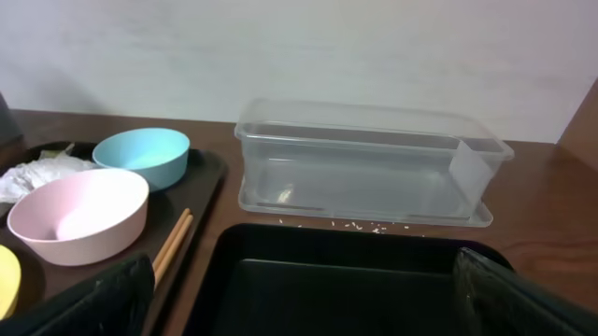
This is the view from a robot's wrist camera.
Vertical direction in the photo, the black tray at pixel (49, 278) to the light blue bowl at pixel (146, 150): up.
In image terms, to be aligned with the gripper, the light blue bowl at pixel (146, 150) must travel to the right.
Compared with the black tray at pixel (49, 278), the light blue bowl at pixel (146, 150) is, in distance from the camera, farther.
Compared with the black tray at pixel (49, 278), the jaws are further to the right in the image.
